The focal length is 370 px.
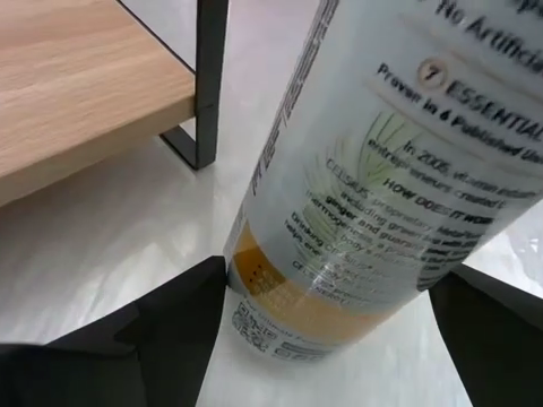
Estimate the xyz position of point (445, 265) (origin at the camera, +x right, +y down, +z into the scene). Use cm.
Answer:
(3.7, 1.3, 7.7)

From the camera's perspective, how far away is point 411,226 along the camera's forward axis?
6.7 centimetres

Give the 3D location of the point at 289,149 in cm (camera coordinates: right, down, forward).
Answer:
(0.4, -1.1, 7.6)

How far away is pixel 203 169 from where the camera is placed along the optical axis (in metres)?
0.176

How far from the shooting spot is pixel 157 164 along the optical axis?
0.566ft

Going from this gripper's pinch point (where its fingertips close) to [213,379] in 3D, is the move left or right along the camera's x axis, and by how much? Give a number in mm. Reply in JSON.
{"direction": "left", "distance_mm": 36}

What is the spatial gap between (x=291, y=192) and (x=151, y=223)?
9.6 cm

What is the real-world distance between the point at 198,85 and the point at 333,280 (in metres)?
0.084

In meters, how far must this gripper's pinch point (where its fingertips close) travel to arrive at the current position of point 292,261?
0.028

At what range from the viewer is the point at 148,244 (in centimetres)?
15.0

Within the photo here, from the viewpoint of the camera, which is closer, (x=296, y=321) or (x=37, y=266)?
(x=296, y=321)

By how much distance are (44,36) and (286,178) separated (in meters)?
0.118

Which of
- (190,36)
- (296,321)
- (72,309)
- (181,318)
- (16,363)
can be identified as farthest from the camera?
(190,36)

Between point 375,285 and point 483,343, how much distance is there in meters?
0.026

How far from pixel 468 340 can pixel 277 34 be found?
0.740ft

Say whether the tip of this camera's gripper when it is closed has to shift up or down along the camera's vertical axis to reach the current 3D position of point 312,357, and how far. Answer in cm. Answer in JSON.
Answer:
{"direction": "down", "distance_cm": 2.7}

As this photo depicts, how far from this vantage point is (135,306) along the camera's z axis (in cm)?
7.4

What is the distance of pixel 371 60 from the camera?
0.185 ft

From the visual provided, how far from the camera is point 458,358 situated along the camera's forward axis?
0.086 m

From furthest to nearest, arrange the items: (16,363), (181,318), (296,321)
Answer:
(296,321)
(181,318)
(16,363)

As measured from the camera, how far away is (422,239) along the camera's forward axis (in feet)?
0.224

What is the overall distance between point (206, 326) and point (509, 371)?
0.215 feet

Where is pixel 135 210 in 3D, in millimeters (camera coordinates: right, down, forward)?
(-57, 3, 158)

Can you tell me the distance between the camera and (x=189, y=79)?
13.9 centimetres

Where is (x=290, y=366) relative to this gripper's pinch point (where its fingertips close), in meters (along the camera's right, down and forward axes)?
(-0.009, 0.040, 0.025)

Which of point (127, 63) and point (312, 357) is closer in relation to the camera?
point (312, 357)

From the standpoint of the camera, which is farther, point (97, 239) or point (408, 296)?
point (97, 239)
